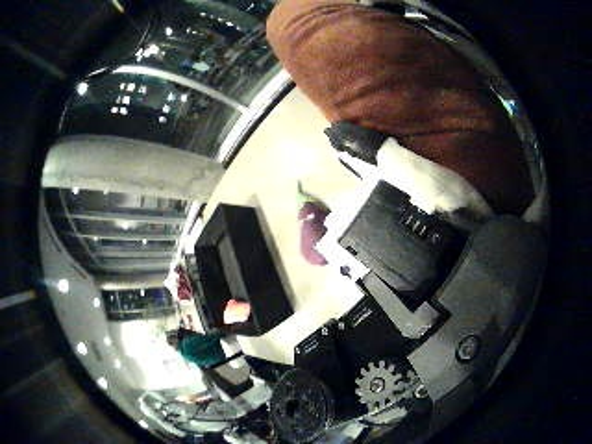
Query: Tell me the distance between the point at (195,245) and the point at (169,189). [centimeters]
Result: Roughly 108.7 centimeters
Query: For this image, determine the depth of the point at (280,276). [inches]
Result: Roughly 16.4 inches
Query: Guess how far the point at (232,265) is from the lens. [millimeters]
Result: Roughly 585 millimeters
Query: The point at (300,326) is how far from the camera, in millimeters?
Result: Roughly 361 millimeters
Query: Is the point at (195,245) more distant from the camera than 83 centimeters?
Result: No
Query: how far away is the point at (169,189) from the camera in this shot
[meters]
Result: Roughly 1.123 meters
